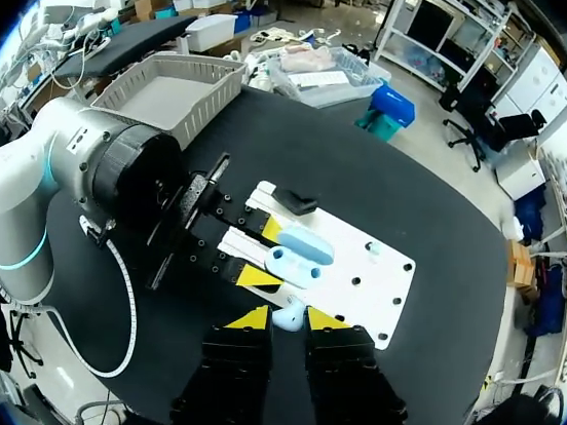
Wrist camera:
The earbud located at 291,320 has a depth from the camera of 3.4 in.
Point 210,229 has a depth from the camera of 12.5 in.
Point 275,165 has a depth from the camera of 14.8 in.
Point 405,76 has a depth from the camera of 84.3 in.
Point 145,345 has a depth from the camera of 9.2 in.
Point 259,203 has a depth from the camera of 13.1 in.
